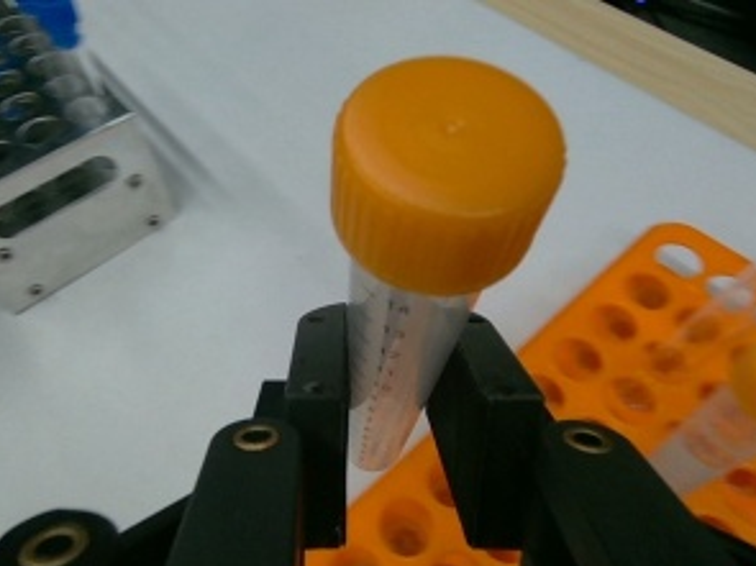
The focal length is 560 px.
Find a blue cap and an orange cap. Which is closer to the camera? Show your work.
Blue cap: pixel (67, 34), depth: about 23.1 cm
Orange cap: pixel (447, 137), depth: about 4.8 cm
Compare the depths: 4.8 < 23.1
Answer: orange cap
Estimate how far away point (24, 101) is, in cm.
26.6
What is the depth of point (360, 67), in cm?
38.0
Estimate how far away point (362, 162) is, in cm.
4.7
